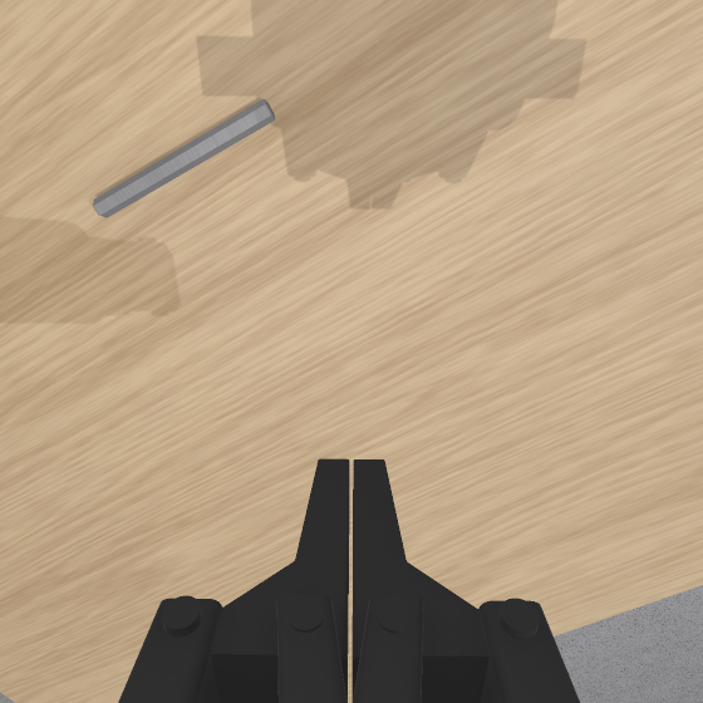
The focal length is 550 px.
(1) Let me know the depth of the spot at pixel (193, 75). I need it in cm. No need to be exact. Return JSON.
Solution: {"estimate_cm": 16}
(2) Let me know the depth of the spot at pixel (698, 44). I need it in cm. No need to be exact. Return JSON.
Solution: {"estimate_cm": 16}
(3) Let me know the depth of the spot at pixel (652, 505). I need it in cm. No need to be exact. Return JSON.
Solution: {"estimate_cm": 24}
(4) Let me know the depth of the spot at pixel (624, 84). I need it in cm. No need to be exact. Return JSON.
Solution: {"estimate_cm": 16}
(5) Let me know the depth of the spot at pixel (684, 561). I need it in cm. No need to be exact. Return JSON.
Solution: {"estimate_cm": 25}
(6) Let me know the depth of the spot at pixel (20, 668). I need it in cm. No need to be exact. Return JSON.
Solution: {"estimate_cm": 29}
